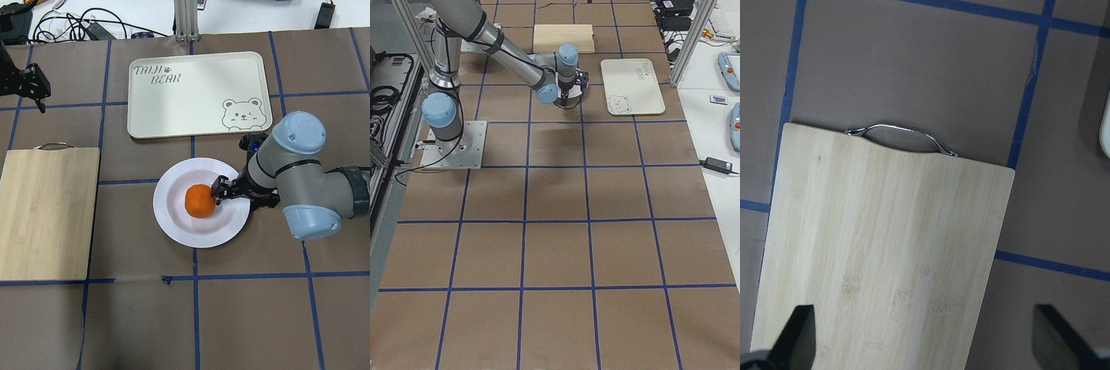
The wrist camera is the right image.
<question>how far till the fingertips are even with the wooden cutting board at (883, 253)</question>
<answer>216 millimetres</answer>
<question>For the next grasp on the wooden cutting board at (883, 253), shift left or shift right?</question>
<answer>Left</answer>
